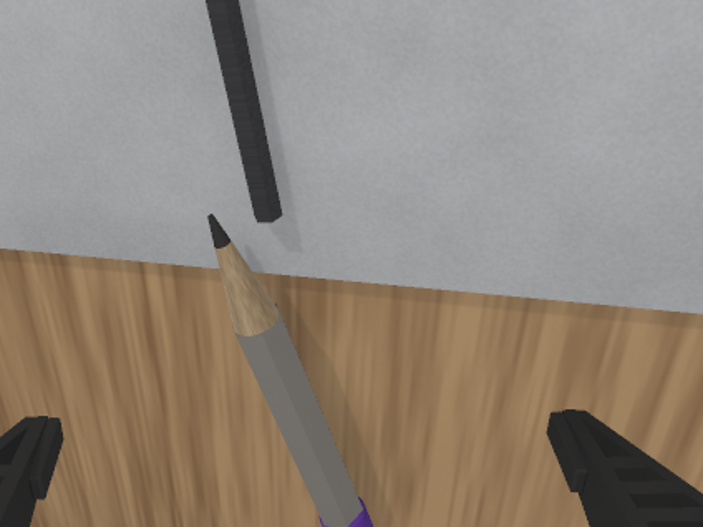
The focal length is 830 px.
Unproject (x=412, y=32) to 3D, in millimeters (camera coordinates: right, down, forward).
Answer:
(9, -34, 123)

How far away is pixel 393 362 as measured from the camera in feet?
0.552

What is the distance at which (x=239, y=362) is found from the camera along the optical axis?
178mm

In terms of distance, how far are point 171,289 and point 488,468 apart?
7.7 cm

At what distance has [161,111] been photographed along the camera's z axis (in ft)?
0.460

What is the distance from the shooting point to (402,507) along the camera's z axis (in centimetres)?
19.6

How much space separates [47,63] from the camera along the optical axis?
0.457ft

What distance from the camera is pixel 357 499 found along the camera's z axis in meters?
0.184

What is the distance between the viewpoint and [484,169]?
13.4 cm

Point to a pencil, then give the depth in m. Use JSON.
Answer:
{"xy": [290, 398], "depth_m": 0.163}

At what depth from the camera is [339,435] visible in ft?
0.609

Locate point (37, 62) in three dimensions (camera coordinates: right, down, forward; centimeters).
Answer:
(-5.4, -3.5, 13.9)
